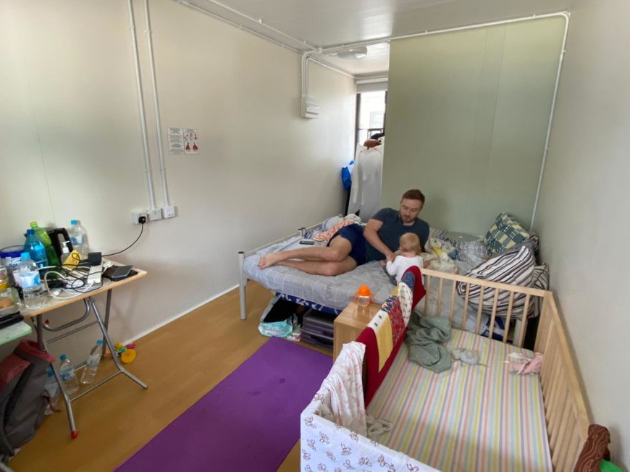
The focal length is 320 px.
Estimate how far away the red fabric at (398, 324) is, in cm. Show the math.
Edge pixels: (393, 296), (401, 343)
Real size ≈ 22.0 cm
Size in pixels = √((401 - 393)² + (343 - 296)²) = 48 px
Distance from the camera = focal length × real size / size in pixels = 320 × 22.0 / 48 = 146.7 cm
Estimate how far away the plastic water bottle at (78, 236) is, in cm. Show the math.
Edge pixels: (73, 219), (85, 257)
Real size ≈ 25.7 cm
Size in pixels = √((85 - 73)² + (257 - 219)²) = 40 px
Distance from the camera = focal length × real size / size in pixels = 320 × 25.7 / 40 = 205.6 cm
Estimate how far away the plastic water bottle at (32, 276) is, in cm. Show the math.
Edge pixels: (21, 253), (38, 306)
Real size ≈ 27.2 cm
Size in pixels = √((38 - 21)² + (306 - 253)²) = 56 px
Distance from the camera = focal length × real size / size in pixels = 320 × 27.2 / 56 = 155.4 cm
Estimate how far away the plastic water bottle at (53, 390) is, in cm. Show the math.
Edge pixels: (50, 366), (51, 414)
Real size ≈ 27.9 cm
Size in pixels = √((51 - 50)² + (414 - 366)²) = 48 px
Distance from the camera = focal length × real size / size in pixels = 320 × 27.9 / 48 = 186.0 cm
